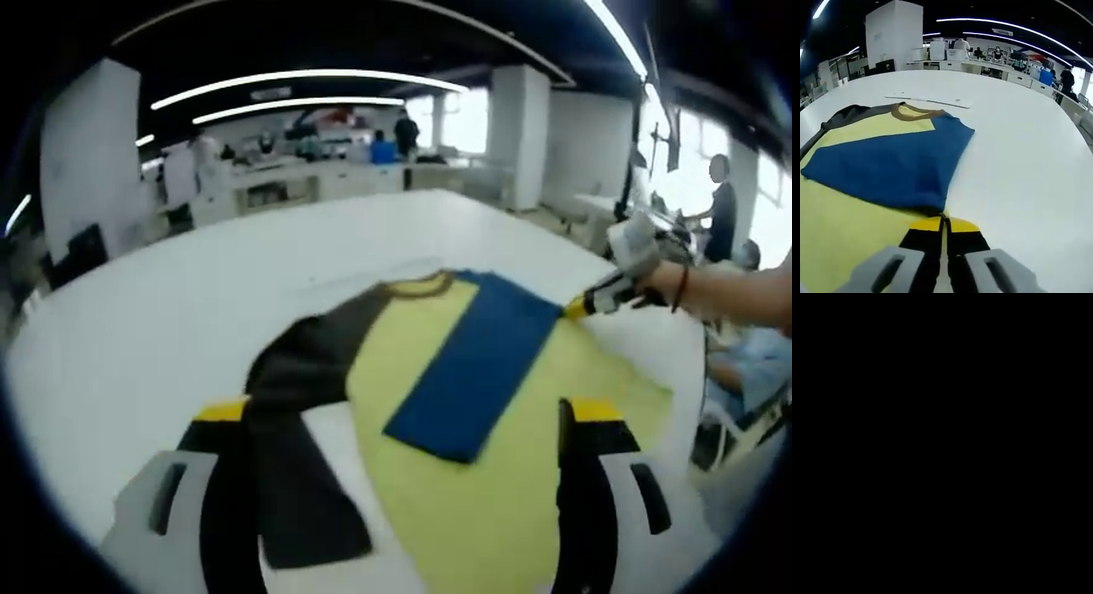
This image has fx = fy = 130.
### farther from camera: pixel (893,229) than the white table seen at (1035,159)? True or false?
false

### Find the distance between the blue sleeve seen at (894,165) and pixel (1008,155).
172 mm

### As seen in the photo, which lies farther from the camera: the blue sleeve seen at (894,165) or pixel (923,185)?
the blue sleeve seen at (894,165)

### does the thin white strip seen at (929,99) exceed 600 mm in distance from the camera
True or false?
false

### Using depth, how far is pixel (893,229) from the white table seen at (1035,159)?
236 mm

